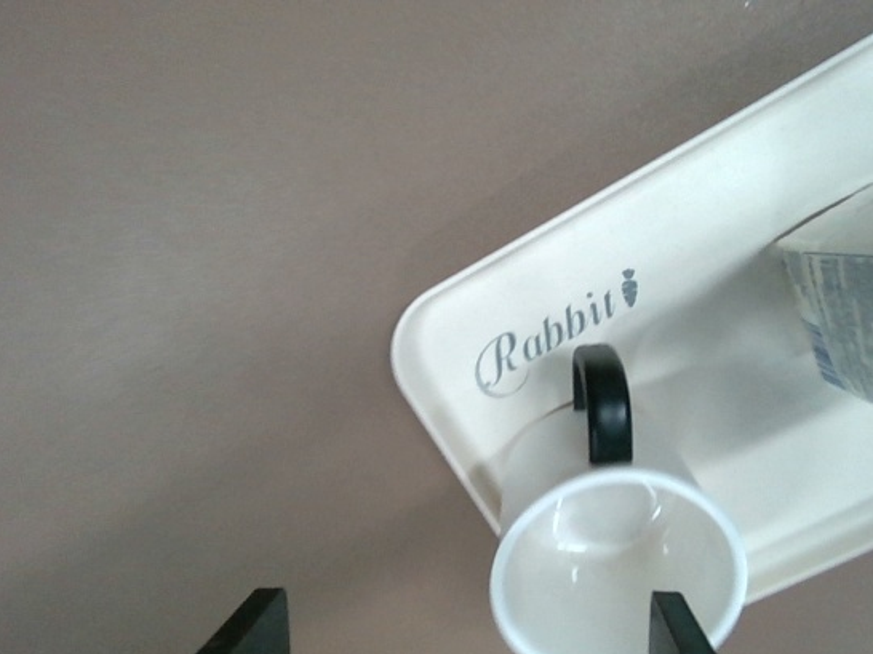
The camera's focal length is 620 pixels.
If the cup were shoved to the right across the picture, would it head toward the middle or the edge? Answer: The edge
Is the handle's pixel x-coordinate greater than half the image width? Answer: Yes
